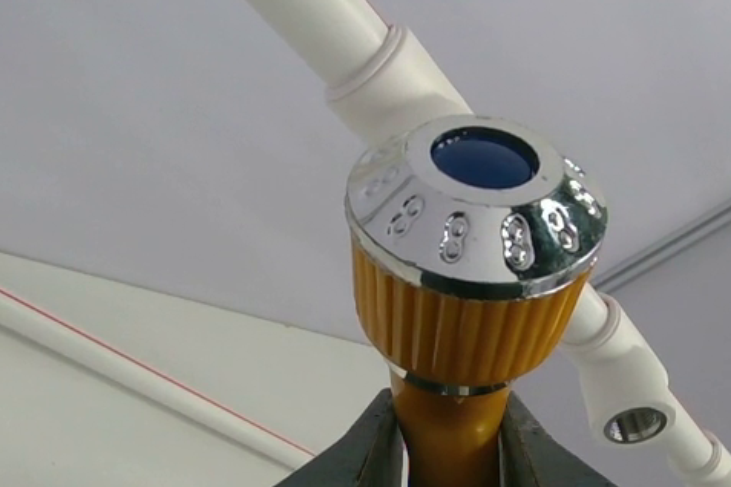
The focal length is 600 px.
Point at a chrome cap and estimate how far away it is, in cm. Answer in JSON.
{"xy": [503, 228], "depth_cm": 8.8}
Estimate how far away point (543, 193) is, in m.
0.093
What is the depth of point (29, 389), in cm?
43.5
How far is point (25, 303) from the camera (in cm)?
44.3
